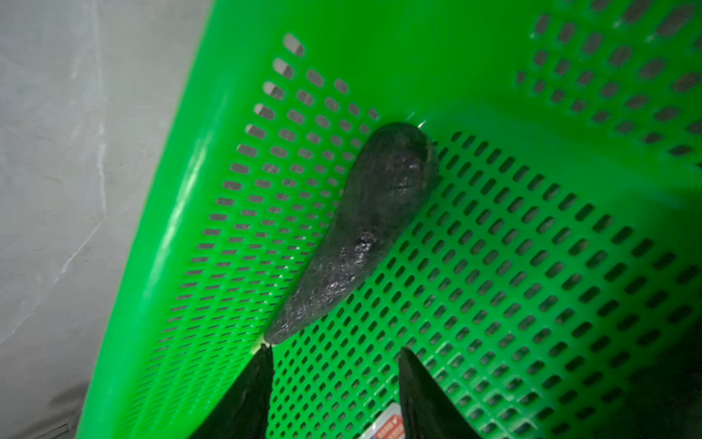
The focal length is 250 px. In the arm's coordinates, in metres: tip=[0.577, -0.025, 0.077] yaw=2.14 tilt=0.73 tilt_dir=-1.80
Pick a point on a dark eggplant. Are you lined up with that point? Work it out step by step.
Dark eggplant: pixel (364, 235)
Where the gripper would land if lowered straight down: (389, 318)
Error right in the picture ≈ 0.000 m
Error up in the picture ≈ 0.045 m
Picture right, in the arm's axes = (cos(yaw), sin(yaw)) = (cos(2.14), sin(2.14)) = (-0.539, 0.842)
Picture up, in the arm's axes = (-sin(yaw), cos(yaw)) = (-0.842, -0.539)
Move = error right × picture right + error up × picture up = 0.000 × (-0.539, 0.842) + 0.045 × (-0.842, -0.539) = (-0.038, -0.024) m
Goal = tip + move = (0.577, -0.025) + (-0.038, -0.024) = (0.539, -0.049) m
Distance to move = √((-0.038)² + (-0.024)²) = 0.045 m
Lined up (within 0.02 m)? 0.045 ≥ 0.02, so no
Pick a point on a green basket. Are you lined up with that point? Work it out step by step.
Green basket: pixel (181, 213)
Where the gripper would land if lowered straight down: (389, 318)
Error right in the picture ≈ -0.045 m
Error up in the picture ≈ 0.052 m
Picture right, in the arm's axes = (cos(yaw), sin(yaw)) = (cos(2.14), sin(2.14)) = (-0.539, 0.842)
Picture up, in the arm's axes = (-sin(yaw), cos(yaw)) = (-0.842, -0.539)
Move = error right × picture right + error up × picture up = -0.045 × (-0.539, 0.842) + 0.052 × (-0.842, -0.539) = (-0.020, -0.066) m
Goal = tip + move = (0.577, -0.025) + (-0.020, -0.066) = (0.557, -0.091) m
Distance to move = √((-0.020)² + (-0.066)²) = 0.069 m
Lined up (within 0.02 m)? 0.069 ≥ 0.02, so no
